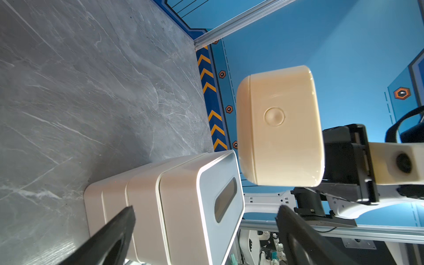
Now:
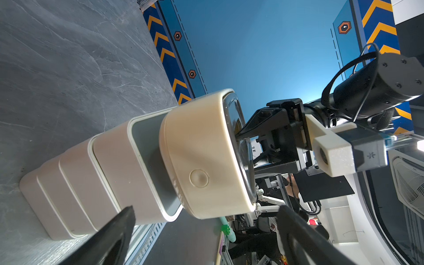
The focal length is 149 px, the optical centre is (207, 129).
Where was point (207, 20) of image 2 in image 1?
[252, 65]
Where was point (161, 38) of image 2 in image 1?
[206, 74]
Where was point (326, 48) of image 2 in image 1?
[377, 110]
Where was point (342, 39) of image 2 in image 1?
[398, 104]
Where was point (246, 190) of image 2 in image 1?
moved
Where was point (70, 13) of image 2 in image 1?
[147, 53]
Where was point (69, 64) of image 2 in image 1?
[138, 93]
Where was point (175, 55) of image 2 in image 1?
[216, 90]
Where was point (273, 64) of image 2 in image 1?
hidden
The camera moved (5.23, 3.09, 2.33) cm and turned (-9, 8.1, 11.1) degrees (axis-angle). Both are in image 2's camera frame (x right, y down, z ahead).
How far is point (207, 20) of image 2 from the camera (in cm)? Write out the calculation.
Same point in image 1: (252, 65)
Lens distortion: small, but non-square pixels can throw off triangulation
Estimated depth ≈ 72.6 cm
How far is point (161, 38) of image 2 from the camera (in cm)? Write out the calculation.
Same point in image 1: (206, 74)
Lens distortion: small, but non-square pixels can throw off triangulation
Estimated depth ≈ 81.1 cm
